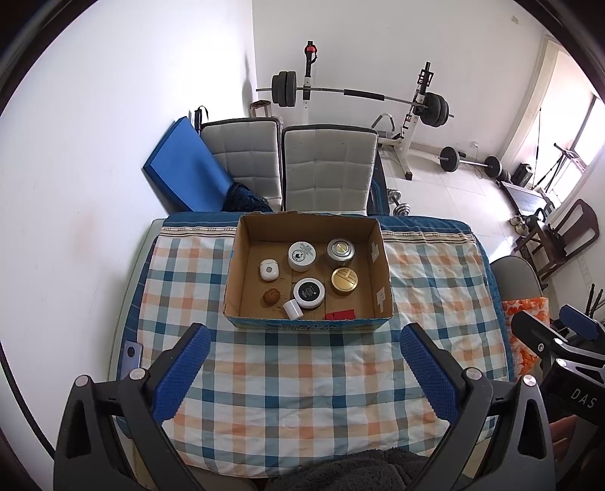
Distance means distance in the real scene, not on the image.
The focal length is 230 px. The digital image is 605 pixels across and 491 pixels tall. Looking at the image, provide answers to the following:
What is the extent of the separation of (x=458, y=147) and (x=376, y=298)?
270.1 centimetres

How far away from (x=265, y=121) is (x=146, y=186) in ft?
1.798

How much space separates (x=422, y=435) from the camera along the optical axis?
36.1 cm

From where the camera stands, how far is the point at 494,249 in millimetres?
1561

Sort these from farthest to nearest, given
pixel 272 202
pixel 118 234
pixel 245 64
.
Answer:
pixel 245 64
pixel 272 202
pixel 118 234

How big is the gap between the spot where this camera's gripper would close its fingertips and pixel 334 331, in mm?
407

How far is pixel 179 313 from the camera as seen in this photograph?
1.689ft

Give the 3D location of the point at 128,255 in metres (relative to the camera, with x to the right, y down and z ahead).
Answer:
(-0.550, -0.006, 0.580)

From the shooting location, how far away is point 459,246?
61.4 centimetres

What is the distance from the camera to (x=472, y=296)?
1.788 feet

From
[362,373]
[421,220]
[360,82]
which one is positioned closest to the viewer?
[362,373]

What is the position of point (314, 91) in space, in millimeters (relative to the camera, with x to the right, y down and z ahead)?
(103, -1509, 1734)

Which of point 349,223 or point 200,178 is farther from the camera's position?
point 200,178

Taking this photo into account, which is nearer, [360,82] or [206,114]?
[206,114]

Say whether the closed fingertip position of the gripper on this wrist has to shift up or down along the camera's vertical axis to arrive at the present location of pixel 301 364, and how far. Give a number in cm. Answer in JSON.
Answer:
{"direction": "down", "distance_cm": 19.7}

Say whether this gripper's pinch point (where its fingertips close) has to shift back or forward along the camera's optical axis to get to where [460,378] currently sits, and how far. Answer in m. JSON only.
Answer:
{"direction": "back", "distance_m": 0.067}

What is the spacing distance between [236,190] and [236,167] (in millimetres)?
112

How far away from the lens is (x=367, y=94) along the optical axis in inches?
57.83

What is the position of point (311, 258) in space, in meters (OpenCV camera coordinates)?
(0.019, 0.004, 0.563)

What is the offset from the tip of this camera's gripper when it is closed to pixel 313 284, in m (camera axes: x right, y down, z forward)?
(0.025, 0.029, 0.412)

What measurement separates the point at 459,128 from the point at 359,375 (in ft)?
9.060

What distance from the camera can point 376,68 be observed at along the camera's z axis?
1.471 meters

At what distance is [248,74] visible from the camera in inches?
57.28

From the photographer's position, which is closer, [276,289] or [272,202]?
[276,289]

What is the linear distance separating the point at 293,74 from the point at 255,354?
6.059 ft

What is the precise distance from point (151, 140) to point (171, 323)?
0.616 meters

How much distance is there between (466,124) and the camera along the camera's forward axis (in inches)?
70.85
